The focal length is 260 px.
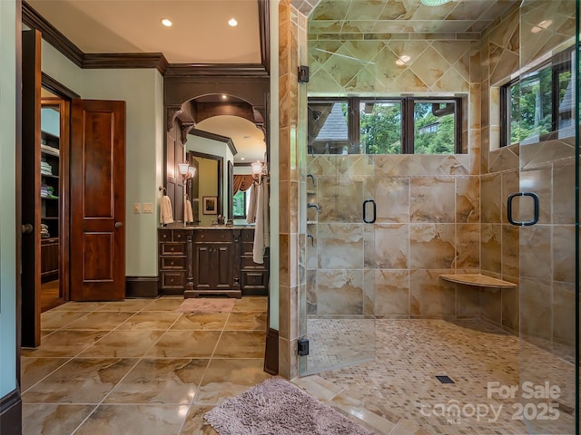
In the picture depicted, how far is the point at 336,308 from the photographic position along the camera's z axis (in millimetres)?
2496

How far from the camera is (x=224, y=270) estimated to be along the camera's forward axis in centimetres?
324

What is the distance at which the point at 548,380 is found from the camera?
4.73 ft

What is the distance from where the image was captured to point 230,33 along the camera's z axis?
109 inches

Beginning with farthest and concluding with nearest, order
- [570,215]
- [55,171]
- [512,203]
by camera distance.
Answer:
[55,171]
[512,203]
[570,215]

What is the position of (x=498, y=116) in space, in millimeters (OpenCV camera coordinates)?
(1999, -971, 2486)

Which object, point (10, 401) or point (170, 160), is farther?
point (170, 160)

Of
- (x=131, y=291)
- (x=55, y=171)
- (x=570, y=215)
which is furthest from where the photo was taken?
(x=55, y=171)

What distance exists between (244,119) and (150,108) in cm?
135

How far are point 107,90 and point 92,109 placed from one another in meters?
0.35

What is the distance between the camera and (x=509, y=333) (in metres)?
2.26

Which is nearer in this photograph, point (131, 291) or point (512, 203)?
point (512, 203)

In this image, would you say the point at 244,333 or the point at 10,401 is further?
the point at 244,333

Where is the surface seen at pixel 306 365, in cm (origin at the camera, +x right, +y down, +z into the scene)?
(10, 92, 161)

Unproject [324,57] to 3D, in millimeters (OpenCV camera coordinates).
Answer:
(311, -1462, 2365)

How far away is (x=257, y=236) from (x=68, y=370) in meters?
1.48

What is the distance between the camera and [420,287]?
2.62m

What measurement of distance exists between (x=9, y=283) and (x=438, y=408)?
2.18 meters

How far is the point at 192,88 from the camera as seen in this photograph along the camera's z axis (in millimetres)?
3439

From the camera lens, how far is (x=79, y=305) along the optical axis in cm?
290

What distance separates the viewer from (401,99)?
272cm

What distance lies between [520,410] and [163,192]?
3.76 meters

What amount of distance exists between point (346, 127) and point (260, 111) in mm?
1506
